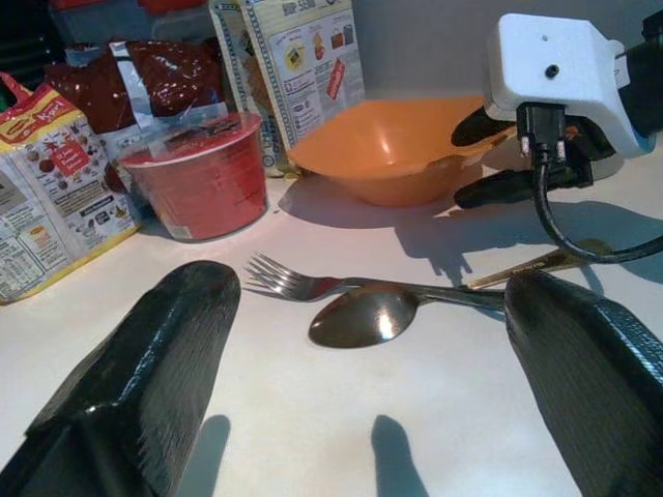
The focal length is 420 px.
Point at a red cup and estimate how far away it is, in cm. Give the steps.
Position in the image: (197, 171)
Edge pixels: (152, 205), (262, 158)
Span in the image = sqrt((262 - 152)^2 + (205 - 158)^2) = 120 px
Physical span: about 10.3 cm
Distance from the camera = focal length * physical span / span in the image = 420 * 10.3 / 120 = 36.0 cm
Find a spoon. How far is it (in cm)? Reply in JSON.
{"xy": [363, 316], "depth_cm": 24.7}
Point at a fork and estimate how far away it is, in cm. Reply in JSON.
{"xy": [284, 280], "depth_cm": 29.2}
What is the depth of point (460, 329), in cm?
22.6
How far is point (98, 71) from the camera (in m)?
0.38
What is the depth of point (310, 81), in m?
0.42
